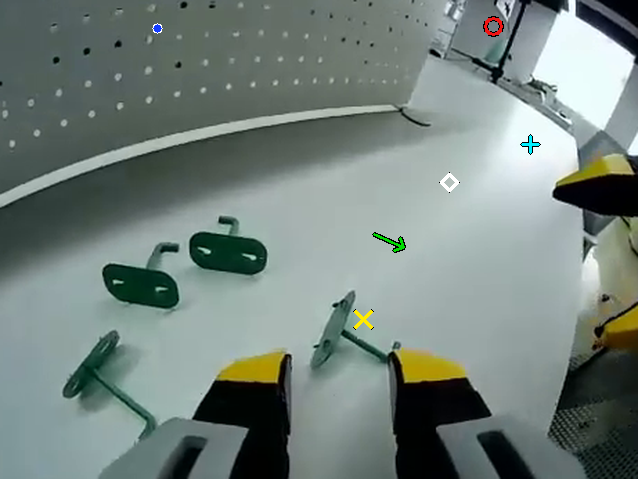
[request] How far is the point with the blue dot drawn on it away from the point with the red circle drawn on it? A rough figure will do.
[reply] Around 523 cm
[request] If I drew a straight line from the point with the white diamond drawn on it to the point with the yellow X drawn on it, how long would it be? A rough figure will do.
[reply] Around 21 cm
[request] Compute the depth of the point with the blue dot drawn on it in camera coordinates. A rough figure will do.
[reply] Around 15 cm
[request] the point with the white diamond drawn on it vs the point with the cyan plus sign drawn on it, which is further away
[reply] The point with the cyan plus sign drawn on it
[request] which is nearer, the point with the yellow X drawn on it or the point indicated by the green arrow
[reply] The point with the yellow X drawn on it
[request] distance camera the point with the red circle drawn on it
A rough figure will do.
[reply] Around 313 cm
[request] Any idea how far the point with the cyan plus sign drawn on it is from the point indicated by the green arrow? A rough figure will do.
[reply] Around 62 cm
